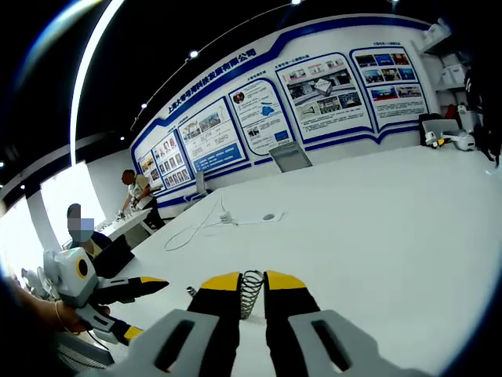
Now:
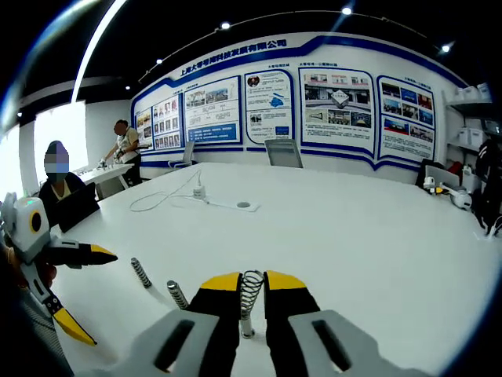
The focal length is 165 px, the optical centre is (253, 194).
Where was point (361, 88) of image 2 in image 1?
[339, 69]
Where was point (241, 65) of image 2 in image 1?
[222, 86]
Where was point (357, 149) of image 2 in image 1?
[356, 129]
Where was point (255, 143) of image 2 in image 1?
[260, 155]
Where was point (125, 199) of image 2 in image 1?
[156, 242]
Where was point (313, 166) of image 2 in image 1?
[321, 160]
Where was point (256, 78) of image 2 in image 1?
[241, 94]
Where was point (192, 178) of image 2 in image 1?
[215, 206]
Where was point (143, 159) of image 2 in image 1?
[158, 200]
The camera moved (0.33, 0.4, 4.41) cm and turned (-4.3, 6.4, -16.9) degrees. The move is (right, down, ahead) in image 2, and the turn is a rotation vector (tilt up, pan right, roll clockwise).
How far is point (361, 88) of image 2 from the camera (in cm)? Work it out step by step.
Match in image 1: (339, 69)
Lens distortion: too large to triangulate
Depth by eye: about 135.9 cm
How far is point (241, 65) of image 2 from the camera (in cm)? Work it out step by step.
Match in image 1: (222, 86)
Lens distortion: too large to triangulate
Depth by eye: about 185.6 cm
